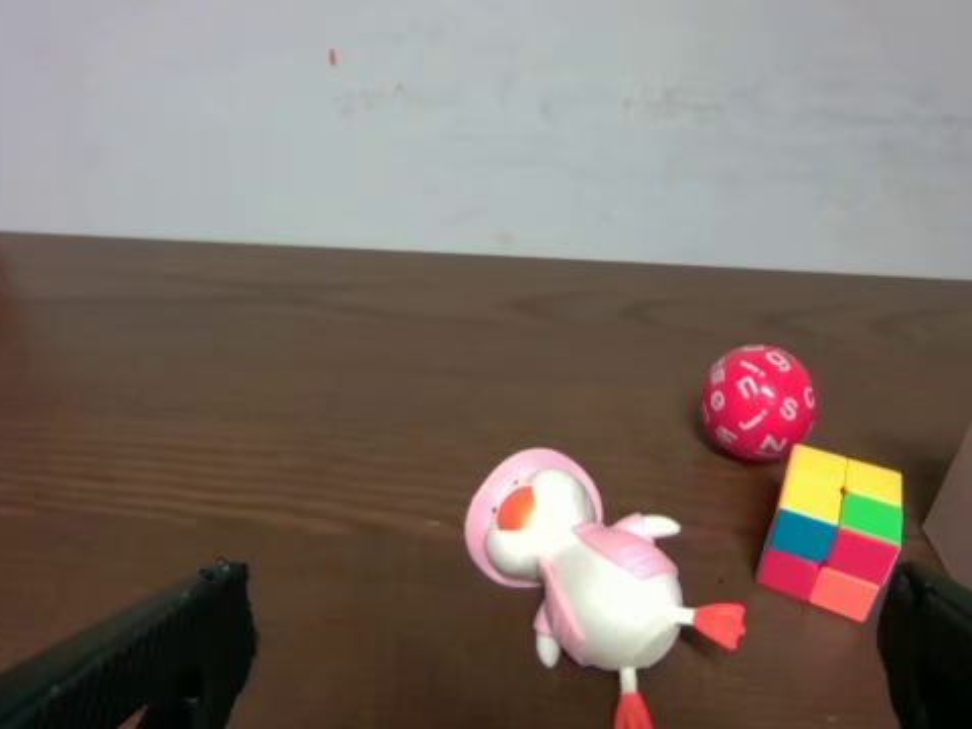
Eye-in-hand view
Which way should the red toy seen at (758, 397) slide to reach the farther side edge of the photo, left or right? Left
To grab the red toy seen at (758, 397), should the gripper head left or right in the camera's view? Right
